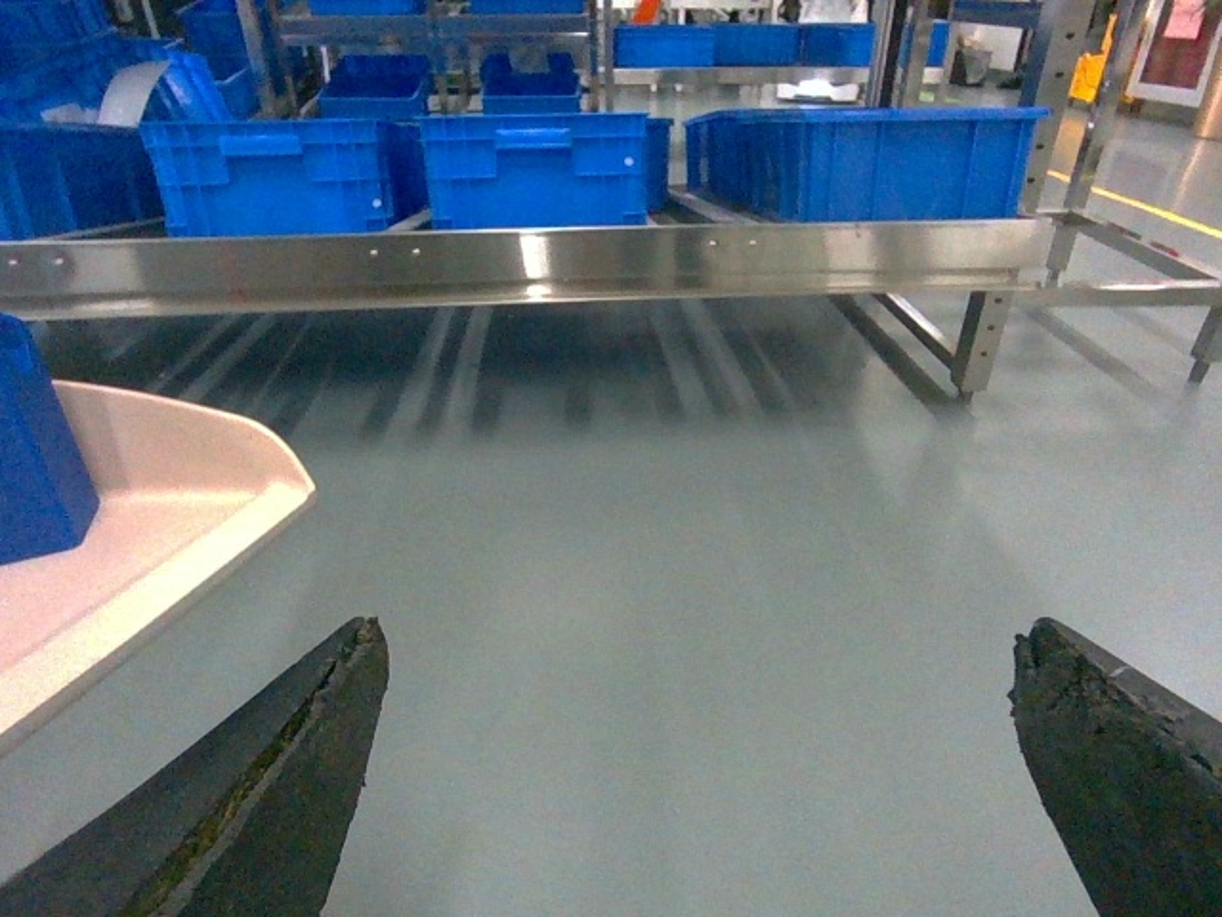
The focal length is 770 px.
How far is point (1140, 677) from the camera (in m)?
0.09
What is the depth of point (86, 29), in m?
1.38
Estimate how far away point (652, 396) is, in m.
1.42
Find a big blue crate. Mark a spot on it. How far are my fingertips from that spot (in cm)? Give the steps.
Where the fingertips would meet: pixel (693, 645), depth ≈ 10.1 cm
Big blue crate: pixel (503, 170), depth ≈ 104.5 cm
Ahead = object depth − fingertip depth = 104.5 − 10.1 = 94.4 cm
Right of the fingertips ≈ -17.7 cm
Down from the fingertips ≈ -43.7 cm
Total distance = √(ahead² + right² + down²) = √(94.4² + (-17.7)² + (-43.7)²) = 105.5 cm
